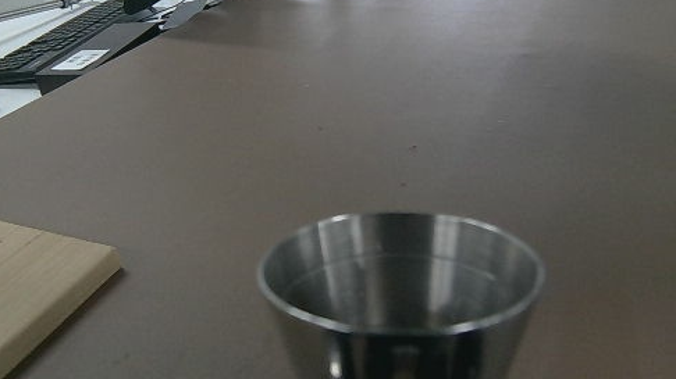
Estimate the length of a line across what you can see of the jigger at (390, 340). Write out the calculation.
True size ≈ 4.8 cm
Opposite edges: (284, 340), (518, 340)
Size in the image = 518 - 284 = 234 px
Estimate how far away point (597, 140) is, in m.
0.54
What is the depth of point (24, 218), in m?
0.50
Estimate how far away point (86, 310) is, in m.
0.40
